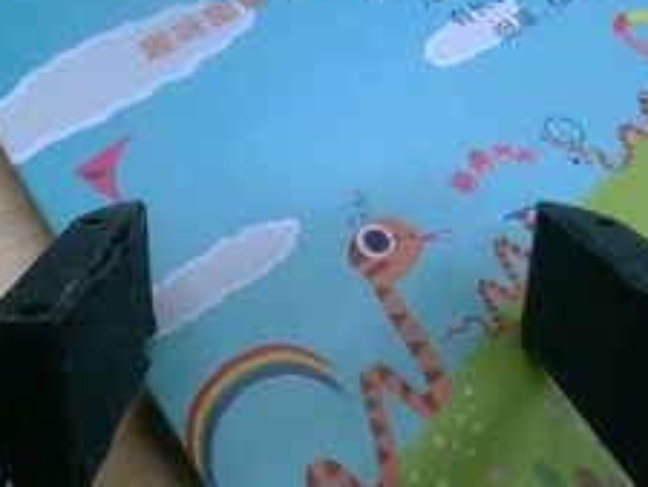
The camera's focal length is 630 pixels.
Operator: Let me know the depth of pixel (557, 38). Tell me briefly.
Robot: Roughly 13.4 cm from the viewpoint.
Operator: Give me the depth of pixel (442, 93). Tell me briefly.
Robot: Close to 12.7 cm.
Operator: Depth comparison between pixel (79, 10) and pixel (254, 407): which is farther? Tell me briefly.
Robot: Looks like pixel (79, 10).
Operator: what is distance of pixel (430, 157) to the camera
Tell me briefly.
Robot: 12.1 cm from the camera.
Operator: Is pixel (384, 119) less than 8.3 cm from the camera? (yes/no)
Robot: no
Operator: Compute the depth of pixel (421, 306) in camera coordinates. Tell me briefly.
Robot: Roughly 10.9 cm from the viewpoint.
